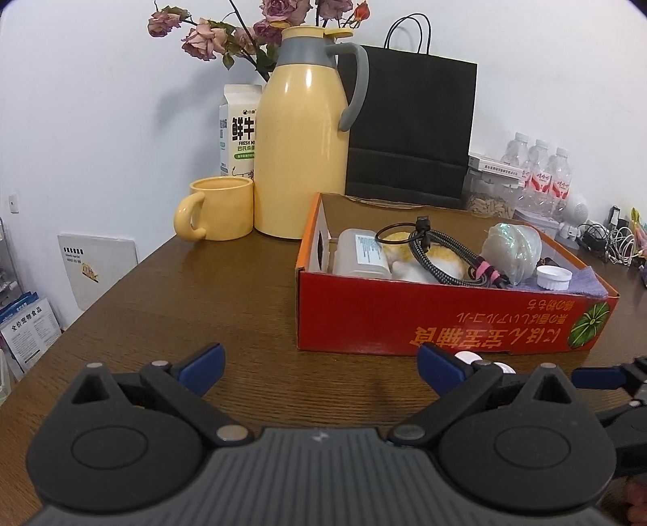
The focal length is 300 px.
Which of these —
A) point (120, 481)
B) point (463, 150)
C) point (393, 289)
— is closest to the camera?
point (120, 481)

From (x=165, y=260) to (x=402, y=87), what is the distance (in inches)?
18.46

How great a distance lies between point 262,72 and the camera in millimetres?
443

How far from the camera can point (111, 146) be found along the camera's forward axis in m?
0.64

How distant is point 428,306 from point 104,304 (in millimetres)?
306

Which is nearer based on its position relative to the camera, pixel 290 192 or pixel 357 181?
pixel 290 192

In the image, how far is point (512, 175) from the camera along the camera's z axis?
439 millimetres

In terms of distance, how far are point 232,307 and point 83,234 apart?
0.89 metres

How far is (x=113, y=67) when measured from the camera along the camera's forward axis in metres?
0.53

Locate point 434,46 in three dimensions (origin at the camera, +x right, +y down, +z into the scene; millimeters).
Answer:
(238, -472, 475)

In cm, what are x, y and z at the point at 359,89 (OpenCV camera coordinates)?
(4.7, -22.7, 33.0)

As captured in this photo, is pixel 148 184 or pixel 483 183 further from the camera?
pixel 148 184

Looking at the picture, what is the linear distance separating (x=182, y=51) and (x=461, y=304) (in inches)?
30.19

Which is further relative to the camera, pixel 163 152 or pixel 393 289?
pixel 163 152

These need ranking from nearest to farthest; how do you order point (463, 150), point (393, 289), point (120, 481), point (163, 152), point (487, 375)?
point (120, 481) → point (487, 375) → point (393, 289) → point (463, 150) → point (163, 152)

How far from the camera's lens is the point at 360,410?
0.18m

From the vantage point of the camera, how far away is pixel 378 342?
8.69 inches

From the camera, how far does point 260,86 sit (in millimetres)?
450

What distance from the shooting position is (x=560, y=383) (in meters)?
0.07

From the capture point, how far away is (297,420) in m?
0.17

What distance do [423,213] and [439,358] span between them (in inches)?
12.59

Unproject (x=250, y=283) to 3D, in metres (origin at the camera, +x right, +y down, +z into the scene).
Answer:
(-0.076, 0.014, 0.316)

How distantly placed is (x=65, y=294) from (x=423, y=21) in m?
1.50
